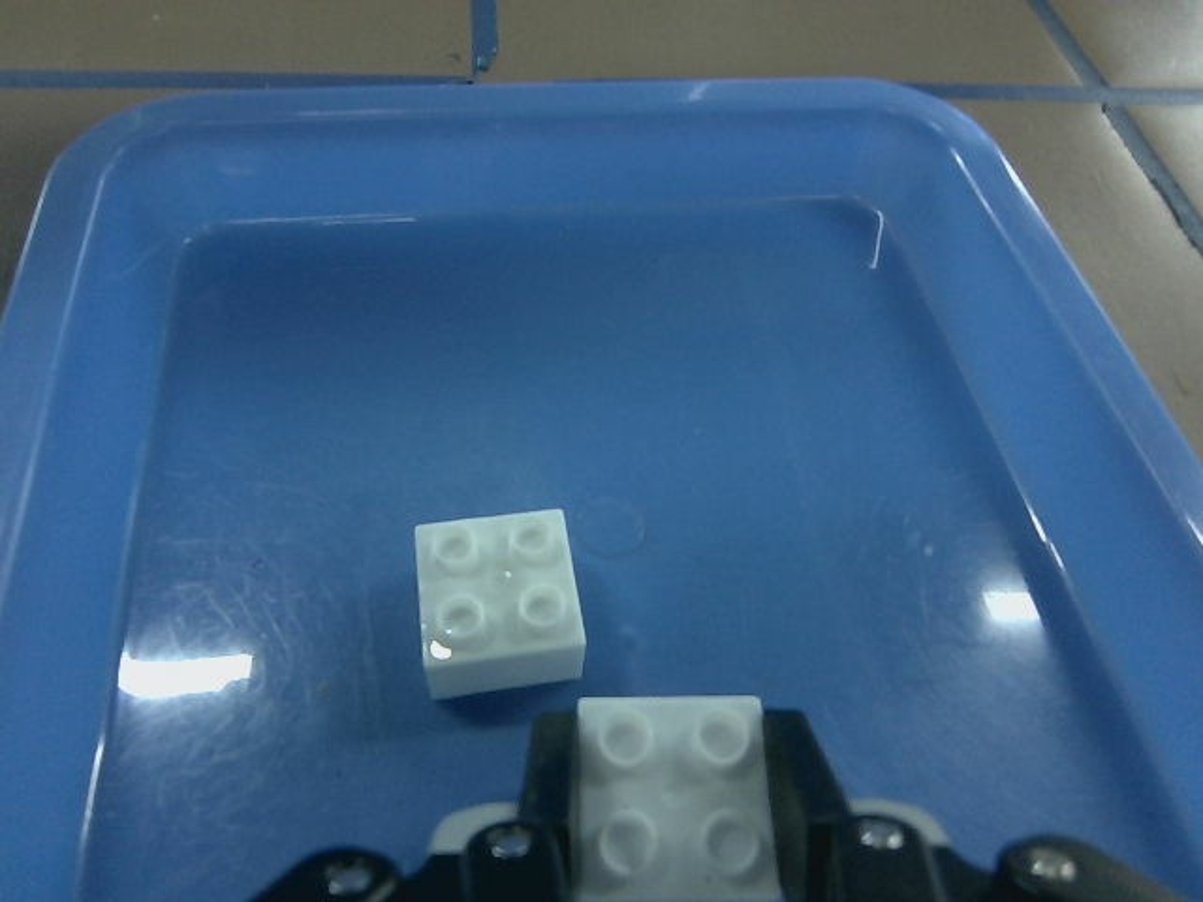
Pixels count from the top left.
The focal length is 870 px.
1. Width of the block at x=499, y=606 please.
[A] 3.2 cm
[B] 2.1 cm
[A]
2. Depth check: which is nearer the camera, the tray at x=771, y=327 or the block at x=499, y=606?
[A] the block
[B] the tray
[A]
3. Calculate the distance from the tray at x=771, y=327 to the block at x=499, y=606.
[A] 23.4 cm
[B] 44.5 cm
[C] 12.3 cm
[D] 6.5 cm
[C]
